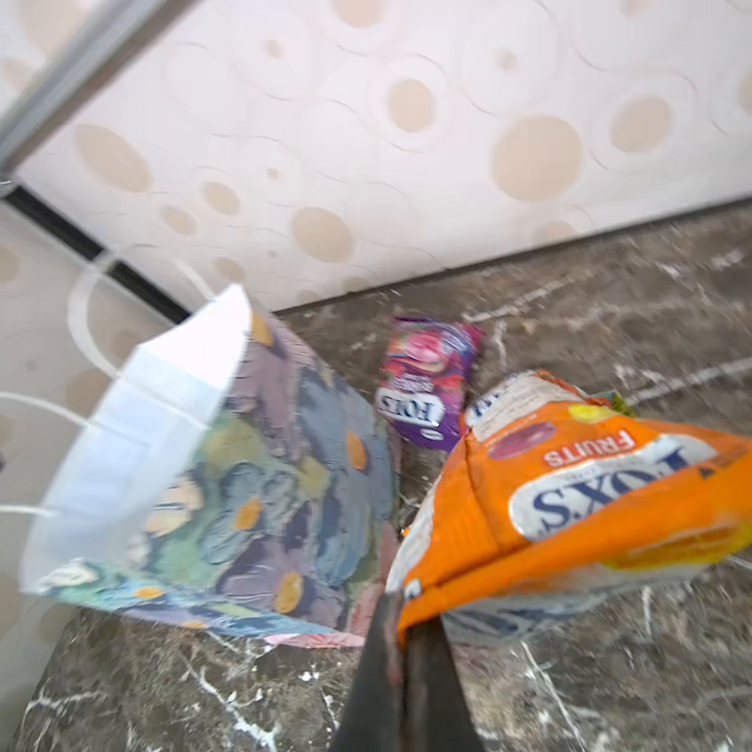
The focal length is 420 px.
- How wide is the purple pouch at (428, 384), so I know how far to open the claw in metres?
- The width across the purple pouch at (428, 384) works out to 0.107 meters.
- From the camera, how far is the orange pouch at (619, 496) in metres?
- The orange pouch at (619, 496) has a depth from the camera of 0.086 meters.
